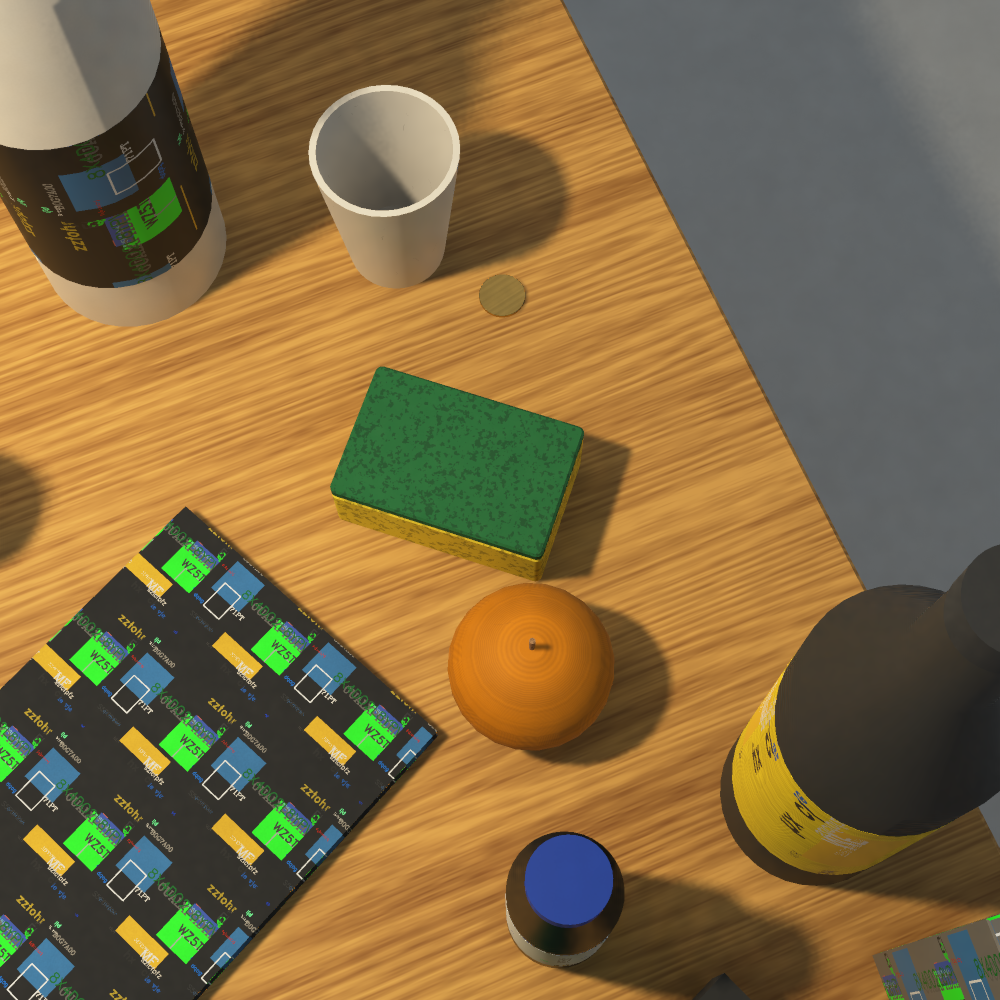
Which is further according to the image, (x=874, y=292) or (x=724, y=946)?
(x=874, y=292)

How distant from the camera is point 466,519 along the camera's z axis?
687 millimetres

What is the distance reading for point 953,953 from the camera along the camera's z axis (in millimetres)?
550

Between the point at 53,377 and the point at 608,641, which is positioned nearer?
the point at 608,641

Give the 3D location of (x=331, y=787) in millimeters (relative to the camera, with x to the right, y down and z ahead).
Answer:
(-71, 121, 679)

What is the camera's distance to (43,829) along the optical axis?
0.673m

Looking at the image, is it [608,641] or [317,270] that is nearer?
[608,641]

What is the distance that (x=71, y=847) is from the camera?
0.671 m

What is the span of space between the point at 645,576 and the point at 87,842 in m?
0.264

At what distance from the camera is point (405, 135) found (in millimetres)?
730

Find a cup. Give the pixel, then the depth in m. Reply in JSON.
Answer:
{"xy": [385, 172], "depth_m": 0.755}

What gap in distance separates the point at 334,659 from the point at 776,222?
1007 millimetres

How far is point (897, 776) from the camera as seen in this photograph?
48.4 cm

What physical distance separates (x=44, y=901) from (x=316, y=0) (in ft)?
1.503

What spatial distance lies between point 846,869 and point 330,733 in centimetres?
22.0

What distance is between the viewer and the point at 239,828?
67.3cm

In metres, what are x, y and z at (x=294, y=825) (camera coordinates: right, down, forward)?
(-0.086, 0.136, 0.673)

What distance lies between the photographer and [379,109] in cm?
71.5
